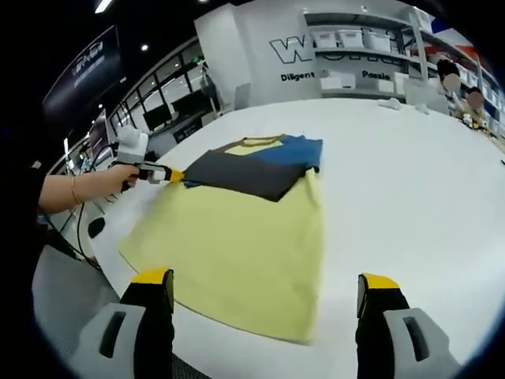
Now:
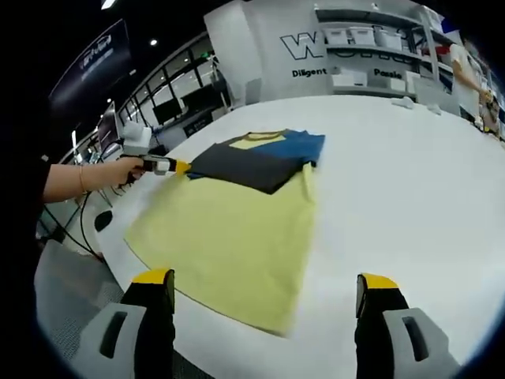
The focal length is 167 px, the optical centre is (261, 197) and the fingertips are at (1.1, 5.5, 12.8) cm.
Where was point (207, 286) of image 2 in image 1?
[210, 296]
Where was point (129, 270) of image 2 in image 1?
[125, 279]
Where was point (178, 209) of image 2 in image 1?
[176, 218]
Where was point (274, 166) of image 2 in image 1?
[277, 173]
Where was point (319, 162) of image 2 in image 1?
[321, 167]
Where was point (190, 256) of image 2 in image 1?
[190, 265]
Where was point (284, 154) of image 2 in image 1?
[284, 160]
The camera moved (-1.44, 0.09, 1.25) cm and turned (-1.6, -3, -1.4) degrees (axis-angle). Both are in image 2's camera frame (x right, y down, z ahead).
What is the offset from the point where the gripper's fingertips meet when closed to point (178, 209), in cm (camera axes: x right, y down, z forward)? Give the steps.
Match in image 1: (176, 218)
Lens distortion: small
Without the rotation = (176, 218) rotated by (1.6, 3, 1.4) degrees = (187, 211)
Shift in x = 187 - 178 = 9 px, too small to triangulate
Estimated depth ≈ 28.5 cm
Right of the camera ≈ -15.6 cm
Down from the camera ≈ 2.2 cm
Offset = (right, down, depth) - fingertips = (-15.6, 2.2, 28.5) - (1.1, 5.5, 12.8) = (-16.7, -3.3, 15.7) cm
Between the fingers? no
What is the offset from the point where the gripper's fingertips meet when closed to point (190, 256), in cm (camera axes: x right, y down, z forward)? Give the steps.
Match in image 1: (190, 265)
Lens distortion: too large to triangulate
Estimated depth ≈ 19.7 cm
Right of the camera ≈ -9.4 cm
Down from the camera ≈ 7.7 cm
Offset = (right, down, depth) - fingertips = (-9.4, 7.7, 19.7) - (1.1, 5.5, 12.8) = (-10.5, 2.2, 6.9) cm
Between the fingers? no
